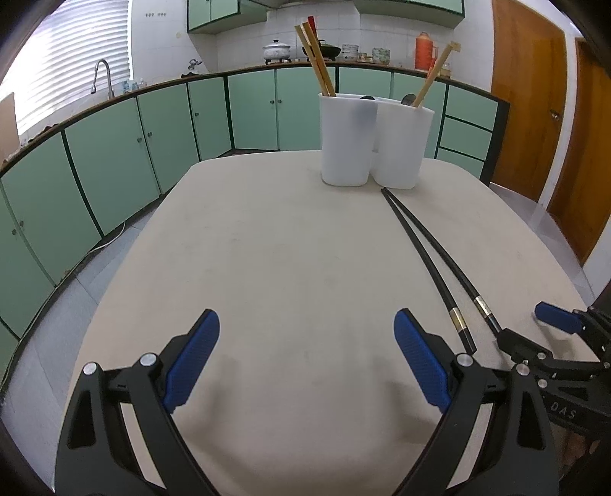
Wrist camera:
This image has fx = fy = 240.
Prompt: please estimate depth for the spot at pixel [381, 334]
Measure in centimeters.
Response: 14.7cm

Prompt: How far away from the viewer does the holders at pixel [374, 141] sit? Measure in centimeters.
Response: 27.4cm

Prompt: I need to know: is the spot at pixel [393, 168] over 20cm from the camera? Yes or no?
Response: Yes

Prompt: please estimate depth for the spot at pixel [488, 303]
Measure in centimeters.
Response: 15.8cm

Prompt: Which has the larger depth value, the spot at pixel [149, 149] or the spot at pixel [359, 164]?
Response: The spot at pixel [149, 149]

